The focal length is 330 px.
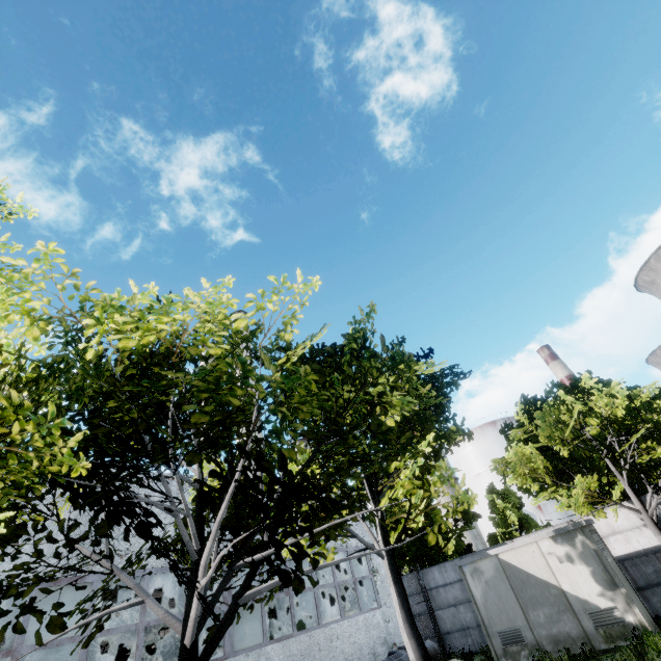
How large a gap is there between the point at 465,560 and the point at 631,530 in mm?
7095

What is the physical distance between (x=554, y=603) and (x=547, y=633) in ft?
3.41

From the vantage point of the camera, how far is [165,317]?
395cm

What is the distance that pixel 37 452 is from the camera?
12.9 feet

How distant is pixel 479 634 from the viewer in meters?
16.2

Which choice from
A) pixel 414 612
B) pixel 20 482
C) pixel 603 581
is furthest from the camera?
pixel 414 612

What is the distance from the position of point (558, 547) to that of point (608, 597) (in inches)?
69.1

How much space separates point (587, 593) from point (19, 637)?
16700 millimetres

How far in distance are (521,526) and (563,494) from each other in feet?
46.4

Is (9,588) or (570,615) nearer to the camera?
(9,588)

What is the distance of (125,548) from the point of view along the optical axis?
378 inches

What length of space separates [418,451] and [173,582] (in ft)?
84.2

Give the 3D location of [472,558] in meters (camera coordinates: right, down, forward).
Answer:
(6.08, 9.83, 14.25)

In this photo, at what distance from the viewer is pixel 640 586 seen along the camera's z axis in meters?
13.4

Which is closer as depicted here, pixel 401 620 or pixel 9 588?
pixel 9 588

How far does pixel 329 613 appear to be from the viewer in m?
17.7

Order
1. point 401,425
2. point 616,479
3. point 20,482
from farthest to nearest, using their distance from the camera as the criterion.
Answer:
point 616,479
point 401,425
point 20,482

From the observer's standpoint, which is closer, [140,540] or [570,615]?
[140,540]

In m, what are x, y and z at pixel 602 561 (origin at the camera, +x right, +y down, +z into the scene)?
(9.59, 8.20, 11.73)

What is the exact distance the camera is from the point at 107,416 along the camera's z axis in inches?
196

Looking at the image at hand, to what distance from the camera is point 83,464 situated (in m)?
3.69

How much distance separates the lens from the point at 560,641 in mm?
11693

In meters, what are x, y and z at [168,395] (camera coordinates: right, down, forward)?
(-2.30, 0.94, 4.72)
